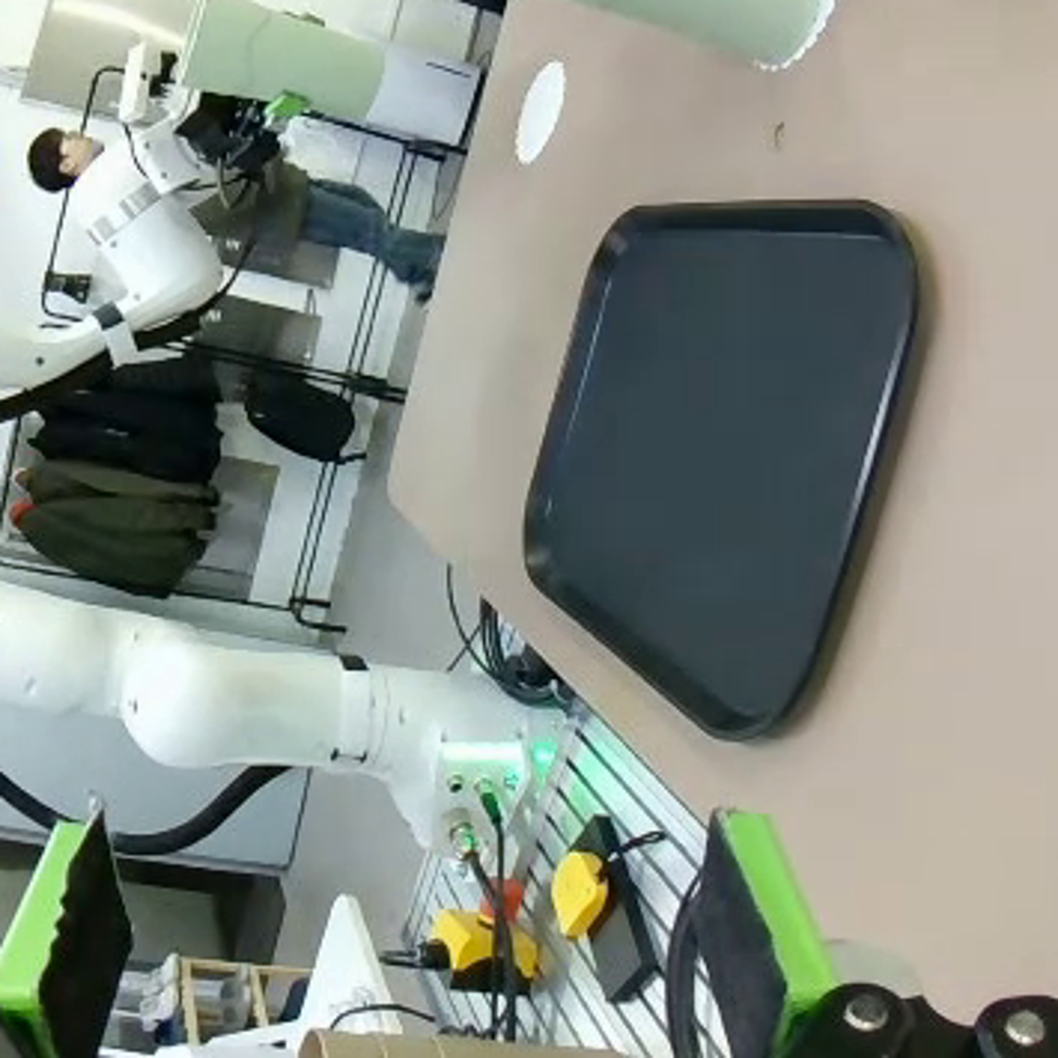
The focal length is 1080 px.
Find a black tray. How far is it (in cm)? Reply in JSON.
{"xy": [746, 332], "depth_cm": 55.3}
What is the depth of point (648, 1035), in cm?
74.6
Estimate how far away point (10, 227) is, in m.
4.056
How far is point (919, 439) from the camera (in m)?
0.417
